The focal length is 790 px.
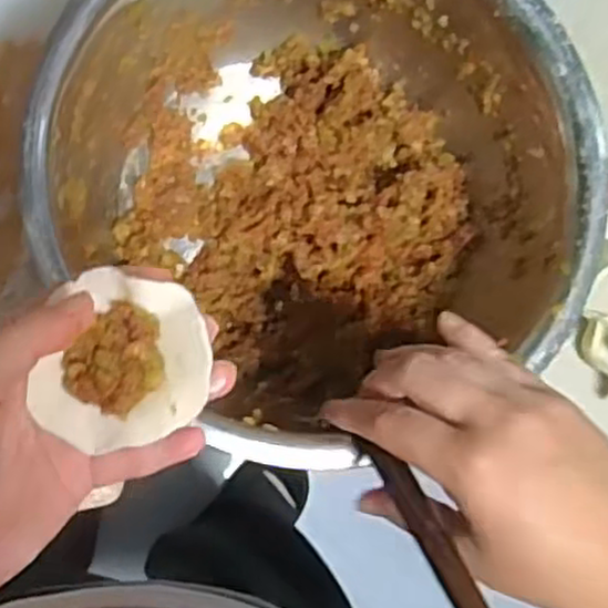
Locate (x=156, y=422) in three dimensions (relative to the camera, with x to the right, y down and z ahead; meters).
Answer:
(-0.055, 0.043, 0.285)

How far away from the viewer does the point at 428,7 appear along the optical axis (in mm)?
462

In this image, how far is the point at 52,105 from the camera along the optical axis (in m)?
0.370

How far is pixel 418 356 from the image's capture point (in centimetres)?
36.0

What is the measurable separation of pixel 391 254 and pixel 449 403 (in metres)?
0.182

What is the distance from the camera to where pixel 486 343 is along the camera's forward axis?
38.4 cm

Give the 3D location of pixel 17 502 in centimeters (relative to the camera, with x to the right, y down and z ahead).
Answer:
(-10.1, 6.9, 26.7)

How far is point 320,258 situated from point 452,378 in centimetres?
16.1

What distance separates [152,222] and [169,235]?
0.048 ft

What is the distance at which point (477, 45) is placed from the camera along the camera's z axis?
46.3 centimetres

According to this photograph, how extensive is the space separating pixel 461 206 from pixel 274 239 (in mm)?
116

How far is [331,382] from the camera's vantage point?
1.523 ft

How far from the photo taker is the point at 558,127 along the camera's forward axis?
438 mm

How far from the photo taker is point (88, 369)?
27.8cm

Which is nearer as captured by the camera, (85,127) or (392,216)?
(85,127)

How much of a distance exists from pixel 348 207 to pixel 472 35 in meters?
0.121

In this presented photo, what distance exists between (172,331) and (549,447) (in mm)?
156

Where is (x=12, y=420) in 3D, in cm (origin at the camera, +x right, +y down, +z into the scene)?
(-10.4, 4.2, 27.0)

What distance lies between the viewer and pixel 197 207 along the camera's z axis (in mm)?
492
